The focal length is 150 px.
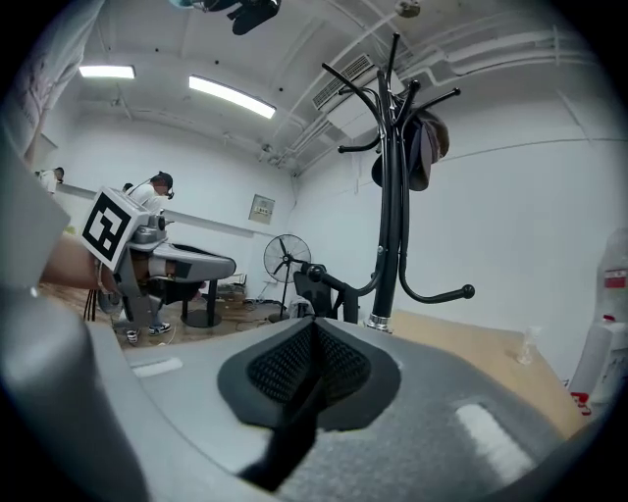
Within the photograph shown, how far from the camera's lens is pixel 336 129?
1980 millimetres

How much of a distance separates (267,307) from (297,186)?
253.9cm

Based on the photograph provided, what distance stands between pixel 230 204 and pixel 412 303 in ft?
9.666

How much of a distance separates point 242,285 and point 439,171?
124.63 inches

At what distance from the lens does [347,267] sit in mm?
1723

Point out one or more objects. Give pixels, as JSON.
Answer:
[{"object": "black strap", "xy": [286, 435]}]

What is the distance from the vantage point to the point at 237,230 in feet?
8.194

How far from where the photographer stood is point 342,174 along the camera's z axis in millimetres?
2050

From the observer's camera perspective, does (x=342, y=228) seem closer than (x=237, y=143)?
Yes

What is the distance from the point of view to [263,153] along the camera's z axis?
2.414 m

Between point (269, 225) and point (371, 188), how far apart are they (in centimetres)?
200.8

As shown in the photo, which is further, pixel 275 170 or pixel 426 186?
pixel 275 170

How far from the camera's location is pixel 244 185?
2504mm

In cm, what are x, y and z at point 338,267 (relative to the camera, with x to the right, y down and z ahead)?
(29.3, 27.4, 184.5)

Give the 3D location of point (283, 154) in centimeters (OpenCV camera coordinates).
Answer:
(-61.1, -175.4, 253.9)

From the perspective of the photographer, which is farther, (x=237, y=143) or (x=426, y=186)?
(x=237, y=143)

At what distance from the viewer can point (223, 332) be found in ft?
4.500

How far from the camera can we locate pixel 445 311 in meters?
0.843
